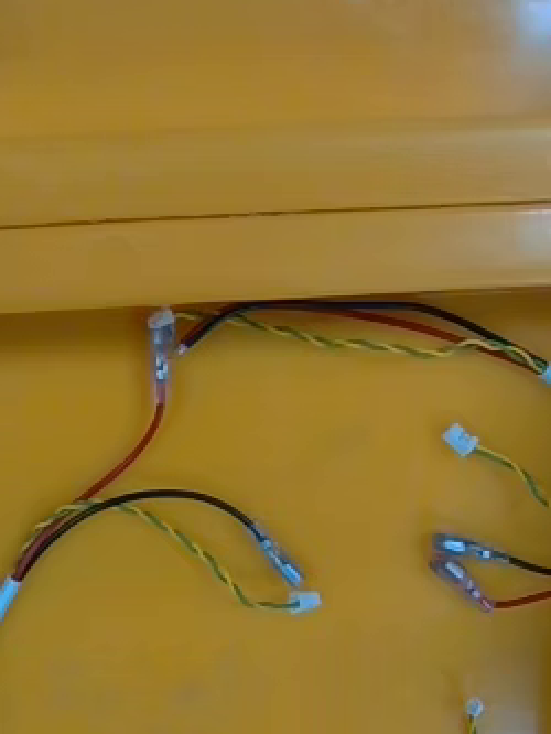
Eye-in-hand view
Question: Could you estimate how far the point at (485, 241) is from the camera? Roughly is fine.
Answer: 17 cm

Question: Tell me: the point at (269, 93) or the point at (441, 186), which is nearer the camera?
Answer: The point at (441, 186)

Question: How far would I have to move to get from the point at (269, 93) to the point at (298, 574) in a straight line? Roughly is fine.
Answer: 13 cm

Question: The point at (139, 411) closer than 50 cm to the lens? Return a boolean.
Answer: True

